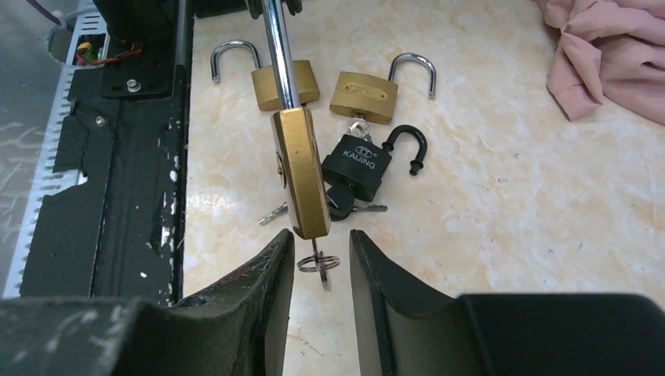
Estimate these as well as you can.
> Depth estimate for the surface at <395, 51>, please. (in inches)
16.4 in
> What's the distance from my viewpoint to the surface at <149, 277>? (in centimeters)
28.0 cm
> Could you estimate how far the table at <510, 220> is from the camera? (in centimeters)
32.2 cm
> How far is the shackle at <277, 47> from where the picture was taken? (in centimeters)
11.4 cm
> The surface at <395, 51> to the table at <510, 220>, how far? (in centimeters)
23.9 cm
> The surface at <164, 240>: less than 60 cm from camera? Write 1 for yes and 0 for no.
1
